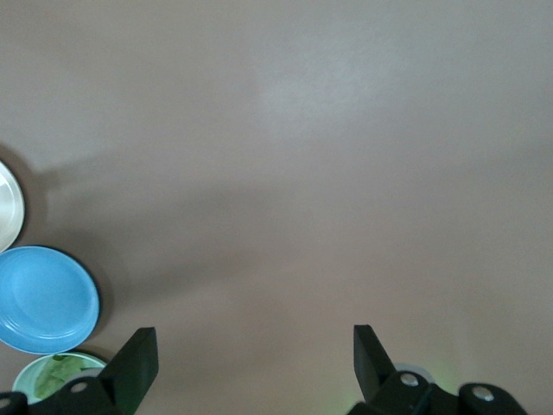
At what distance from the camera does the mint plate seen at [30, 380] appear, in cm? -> roughly 58.3 cm
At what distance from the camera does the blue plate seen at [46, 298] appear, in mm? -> roughly 572 mm
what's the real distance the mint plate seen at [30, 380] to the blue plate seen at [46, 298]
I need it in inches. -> roughly 6.0 in
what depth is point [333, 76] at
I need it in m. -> roughly 0.518 m
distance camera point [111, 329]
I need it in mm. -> roughly 594 mm
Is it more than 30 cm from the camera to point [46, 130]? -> yes
